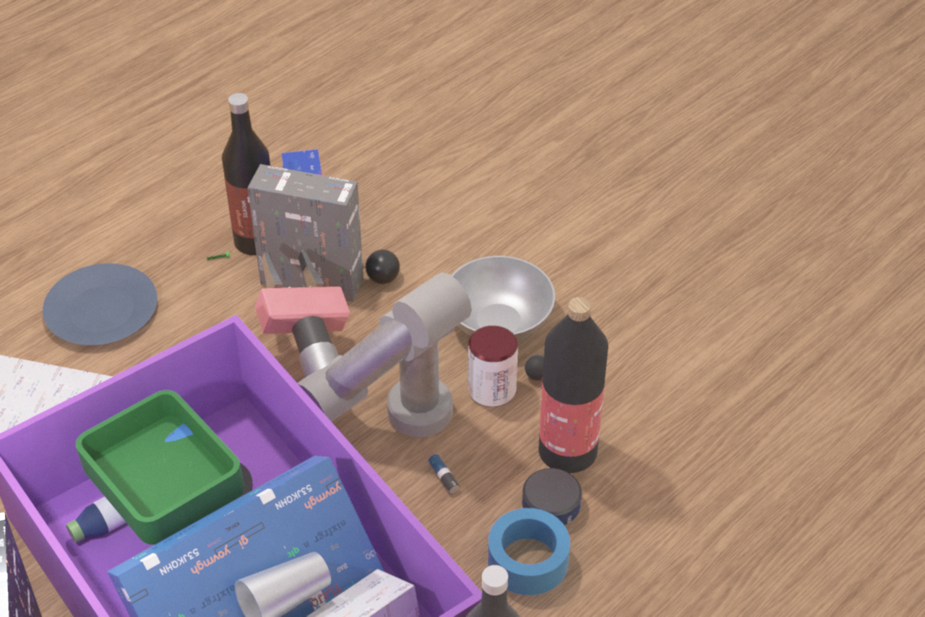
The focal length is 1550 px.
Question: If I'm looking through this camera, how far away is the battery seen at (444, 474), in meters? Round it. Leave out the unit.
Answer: 2.3

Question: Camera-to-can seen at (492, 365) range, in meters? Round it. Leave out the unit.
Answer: 2.3

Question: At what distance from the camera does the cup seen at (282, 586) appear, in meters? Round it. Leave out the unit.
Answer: 2.0

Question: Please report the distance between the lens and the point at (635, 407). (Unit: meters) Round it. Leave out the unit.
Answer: 2.4

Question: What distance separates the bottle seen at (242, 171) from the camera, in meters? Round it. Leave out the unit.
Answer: 2.5

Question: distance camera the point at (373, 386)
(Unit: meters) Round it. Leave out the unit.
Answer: 2.4

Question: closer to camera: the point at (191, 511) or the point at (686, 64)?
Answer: point at (191, 511)

